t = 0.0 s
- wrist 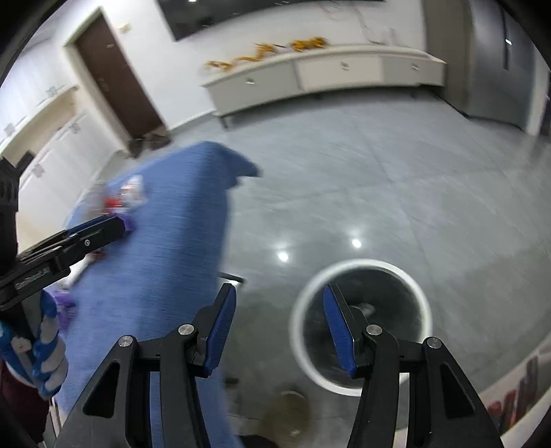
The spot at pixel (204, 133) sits 150.8 cm from the camera.
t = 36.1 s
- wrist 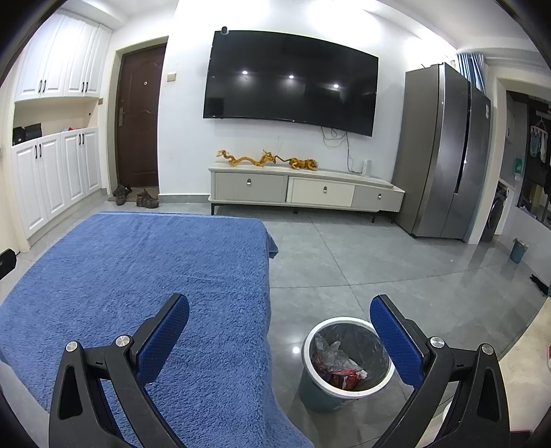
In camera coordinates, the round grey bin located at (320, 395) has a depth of 43.4 cm.
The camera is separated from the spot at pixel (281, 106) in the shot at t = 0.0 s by 143.4 cm.
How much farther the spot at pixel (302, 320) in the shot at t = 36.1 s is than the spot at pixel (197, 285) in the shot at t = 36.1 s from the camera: 51.1 cm.
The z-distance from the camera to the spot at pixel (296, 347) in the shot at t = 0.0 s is 32.5 cm.
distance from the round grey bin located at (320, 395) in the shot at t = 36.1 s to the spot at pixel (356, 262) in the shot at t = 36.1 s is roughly 98.7 cm
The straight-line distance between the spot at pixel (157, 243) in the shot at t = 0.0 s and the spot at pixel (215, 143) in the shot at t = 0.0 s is 22.9 cm.
